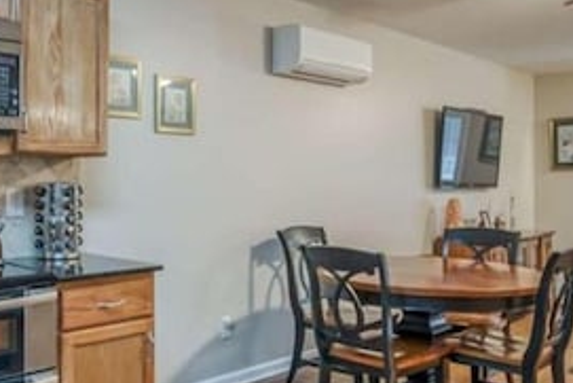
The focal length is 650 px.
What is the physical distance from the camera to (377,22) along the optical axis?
491 centimetres

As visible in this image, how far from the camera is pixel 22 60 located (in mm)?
2411

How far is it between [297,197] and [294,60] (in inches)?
35.2

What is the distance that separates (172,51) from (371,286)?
161 cm

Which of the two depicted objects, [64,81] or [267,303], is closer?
[64,81]

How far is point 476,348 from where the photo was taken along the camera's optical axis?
10.7ft

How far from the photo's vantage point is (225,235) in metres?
3.80

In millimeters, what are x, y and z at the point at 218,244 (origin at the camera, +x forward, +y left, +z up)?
(3760, 406, -306)

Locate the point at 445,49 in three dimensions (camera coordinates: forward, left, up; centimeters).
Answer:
(585, -133, 122)

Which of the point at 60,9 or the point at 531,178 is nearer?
the point at 60,9

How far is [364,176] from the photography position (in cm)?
495

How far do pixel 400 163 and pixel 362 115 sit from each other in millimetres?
645

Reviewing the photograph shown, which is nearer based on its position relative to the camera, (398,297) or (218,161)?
(398,297)

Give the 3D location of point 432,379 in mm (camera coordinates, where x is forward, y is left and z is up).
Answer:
(3549, -745, -988)

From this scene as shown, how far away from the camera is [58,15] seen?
2576mm

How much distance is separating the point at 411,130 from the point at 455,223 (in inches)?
38.5

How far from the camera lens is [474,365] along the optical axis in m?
3.15

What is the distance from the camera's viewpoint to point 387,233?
17.2ft

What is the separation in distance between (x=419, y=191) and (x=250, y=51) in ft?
7.35

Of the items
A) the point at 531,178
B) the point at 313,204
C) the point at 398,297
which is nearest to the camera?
the point at 398,297

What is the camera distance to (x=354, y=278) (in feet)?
10.4

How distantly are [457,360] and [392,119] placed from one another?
2.43m

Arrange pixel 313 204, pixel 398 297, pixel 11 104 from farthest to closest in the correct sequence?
pixel 313 204
pixel 398 297
pixel 11 104
